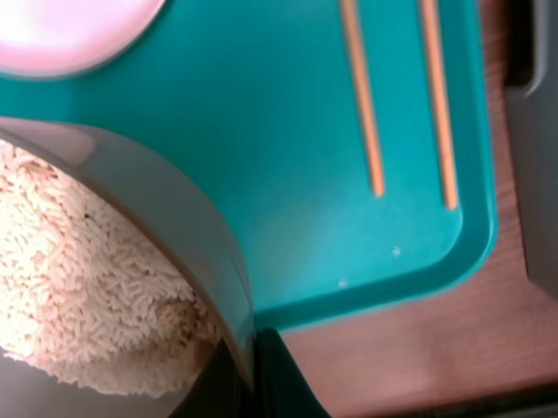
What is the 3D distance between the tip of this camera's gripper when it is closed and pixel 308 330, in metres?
0.231

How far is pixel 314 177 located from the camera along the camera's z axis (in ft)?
0.820

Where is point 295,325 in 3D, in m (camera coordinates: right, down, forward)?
(0.012, 0.089, 0.290)

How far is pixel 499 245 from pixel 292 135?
0.170 meters

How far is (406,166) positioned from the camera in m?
0.247

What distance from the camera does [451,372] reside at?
0.334 meters

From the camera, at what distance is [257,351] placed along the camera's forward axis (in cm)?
8.2

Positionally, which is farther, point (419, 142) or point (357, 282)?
point (357, 282)

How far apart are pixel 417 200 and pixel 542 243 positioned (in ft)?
0.271

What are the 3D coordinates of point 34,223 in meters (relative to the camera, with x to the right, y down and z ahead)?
(-0.075, 0.004, 0.110)

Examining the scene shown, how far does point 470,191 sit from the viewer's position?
250mm

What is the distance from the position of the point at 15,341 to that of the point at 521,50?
278 millimetres

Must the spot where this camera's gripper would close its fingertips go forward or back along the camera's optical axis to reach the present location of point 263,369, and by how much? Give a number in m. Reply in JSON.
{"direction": "back", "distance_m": 0.025}

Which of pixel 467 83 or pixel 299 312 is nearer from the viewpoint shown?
pixel 467 83

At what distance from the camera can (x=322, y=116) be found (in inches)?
9.15

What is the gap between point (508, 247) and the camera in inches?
11.00

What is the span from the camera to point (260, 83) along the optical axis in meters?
0.223

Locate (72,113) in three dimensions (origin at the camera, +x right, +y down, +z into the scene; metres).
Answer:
(-0.131, -0.061, 0.230)

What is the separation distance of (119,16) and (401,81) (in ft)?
0.541

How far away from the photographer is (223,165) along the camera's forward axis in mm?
246

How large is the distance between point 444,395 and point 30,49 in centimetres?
41.5

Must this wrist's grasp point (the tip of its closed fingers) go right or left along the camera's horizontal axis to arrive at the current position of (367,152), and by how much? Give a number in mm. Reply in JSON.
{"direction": "right", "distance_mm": 63}

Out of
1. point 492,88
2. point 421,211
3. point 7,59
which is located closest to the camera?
point 7,59

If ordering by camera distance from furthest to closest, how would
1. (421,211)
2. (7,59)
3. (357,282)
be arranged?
1. (357,282)
2. (421,211)
3. (7,59)

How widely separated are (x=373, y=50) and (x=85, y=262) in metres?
0.186

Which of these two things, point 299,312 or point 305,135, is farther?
point 299,312

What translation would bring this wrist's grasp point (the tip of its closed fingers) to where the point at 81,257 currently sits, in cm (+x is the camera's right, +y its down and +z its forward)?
(-5.4, -1.9, 1.8)
